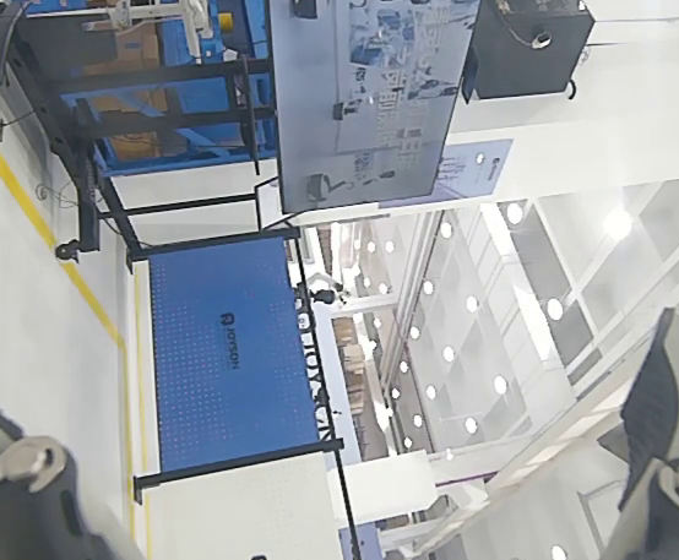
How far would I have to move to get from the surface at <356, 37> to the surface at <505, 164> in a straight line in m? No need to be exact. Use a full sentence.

A string stretched from the surface at <356, 37> to the surface at <505, 164> would measure 1.6 m.

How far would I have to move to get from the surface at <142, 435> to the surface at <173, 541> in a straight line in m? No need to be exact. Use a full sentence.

A string stretched from the surface at <142, 435> to the surface at <173, 541> would measure 0.6 m.

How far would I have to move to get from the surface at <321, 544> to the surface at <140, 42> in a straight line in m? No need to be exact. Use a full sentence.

A string stretched from the surface at <321, 544> to the surface at <140, 42> would measure 2.5 m.

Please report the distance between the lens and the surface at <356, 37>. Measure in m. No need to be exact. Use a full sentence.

The distance from the camera to the surface at <356, 37> is 2.2 m.

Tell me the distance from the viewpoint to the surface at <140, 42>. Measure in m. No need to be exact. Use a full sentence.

The depth of the surface at <140, 42> is 2.5 m.

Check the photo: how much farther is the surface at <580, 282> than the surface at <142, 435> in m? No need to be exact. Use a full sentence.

Relative to the camera, the surface at <580, 282> is deeper than the surface at <142, 435> by 2.6 m.

